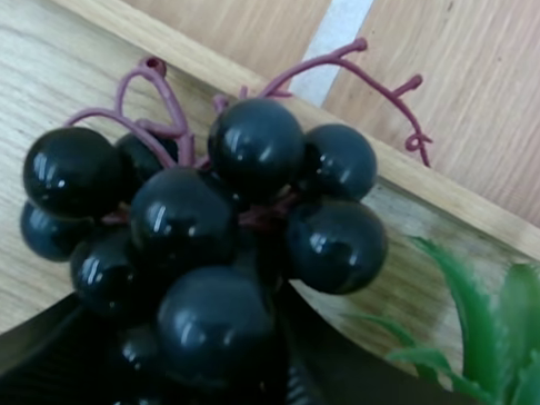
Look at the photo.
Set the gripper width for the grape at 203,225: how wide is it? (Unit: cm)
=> 2
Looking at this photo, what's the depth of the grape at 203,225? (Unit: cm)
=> 8
